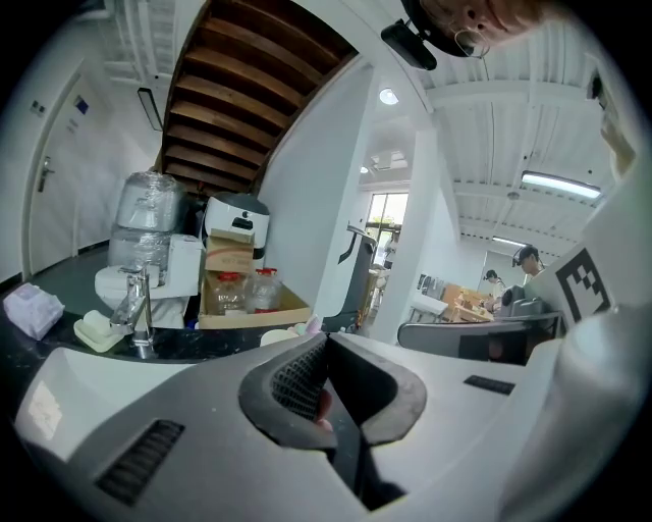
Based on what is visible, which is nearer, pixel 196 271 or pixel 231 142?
pixel 196 271

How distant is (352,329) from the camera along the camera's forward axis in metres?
1.526

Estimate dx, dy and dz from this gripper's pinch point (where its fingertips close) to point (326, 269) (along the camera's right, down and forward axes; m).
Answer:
(-0.004, 0.000, 0.759)

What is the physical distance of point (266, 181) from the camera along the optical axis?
1973 millimetres

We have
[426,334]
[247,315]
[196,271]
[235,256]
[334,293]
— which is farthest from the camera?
[334,293]

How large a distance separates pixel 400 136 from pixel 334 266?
15.204ft

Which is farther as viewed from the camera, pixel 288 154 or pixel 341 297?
pixel 288 154

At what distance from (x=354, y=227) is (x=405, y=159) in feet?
16.490

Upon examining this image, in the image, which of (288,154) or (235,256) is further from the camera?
(288,154)

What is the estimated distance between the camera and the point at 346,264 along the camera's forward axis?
4.397 feet

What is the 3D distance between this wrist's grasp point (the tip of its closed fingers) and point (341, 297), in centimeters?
128.5

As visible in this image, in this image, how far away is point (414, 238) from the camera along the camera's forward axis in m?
1.303

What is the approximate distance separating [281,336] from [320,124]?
1.653m

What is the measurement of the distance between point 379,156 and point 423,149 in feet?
14.268

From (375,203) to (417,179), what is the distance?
245.85 inches

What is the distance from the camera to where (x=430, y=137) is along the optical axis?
3.972ft

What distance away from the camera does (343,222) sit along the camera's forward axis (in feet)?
2.861

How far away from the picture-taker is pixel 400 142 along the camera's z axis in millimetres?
3572

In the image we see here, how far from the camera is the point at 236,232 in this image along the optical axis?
1010mm

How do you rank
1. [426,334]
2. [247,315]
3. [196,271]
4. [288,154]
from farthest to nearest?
[288,154], [196,271], [247,315], [426,334]

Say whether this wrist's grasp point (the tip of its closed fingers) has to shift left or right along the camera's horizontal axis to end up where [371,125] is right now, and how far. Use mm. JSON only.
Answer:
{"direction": "right", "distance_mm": 304}

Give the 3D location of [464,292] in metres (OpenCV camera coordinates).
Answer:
(2.890, 0.668, 2.551)

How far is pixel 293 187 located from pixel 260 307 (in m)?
1.043

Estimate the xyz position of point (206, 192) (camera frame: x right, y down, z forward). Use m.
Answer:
(-1.689, -0.964, 1.750)

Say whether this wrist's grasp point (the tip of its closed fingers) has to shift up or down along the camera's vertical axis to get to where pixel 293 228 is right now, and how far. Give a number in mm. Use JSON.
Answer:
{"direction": "up", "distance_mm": 298}

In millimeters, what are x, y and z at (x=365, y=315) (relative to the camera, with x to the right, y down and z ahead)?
(458, 646, 1707)

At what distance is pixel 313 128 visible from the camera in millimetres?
1235
